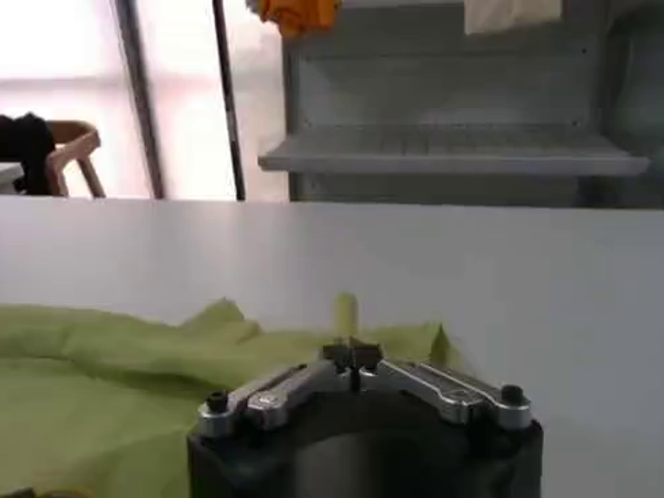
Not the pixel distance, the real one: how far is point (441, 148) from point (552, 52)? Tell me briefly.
The distance separating point (441, 148) and point (552, 52) is roughly 46 cm.
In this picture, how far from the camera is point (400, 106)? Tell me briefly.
Seen from the camera, point (400, 106) lies at a depth of 138 cm.
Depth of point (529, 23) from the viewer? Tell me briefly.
The camera sees point (529, 23) at a depth of 92 cm.
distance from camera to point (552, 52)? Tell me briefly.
The estimated depth of point (552, 52) from the camera is 124 cm.
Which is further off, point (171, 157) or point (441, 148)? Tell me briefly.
Ranking point (171, 157) and point (441, 148) by depth, the farther comes out as point (171, 157).
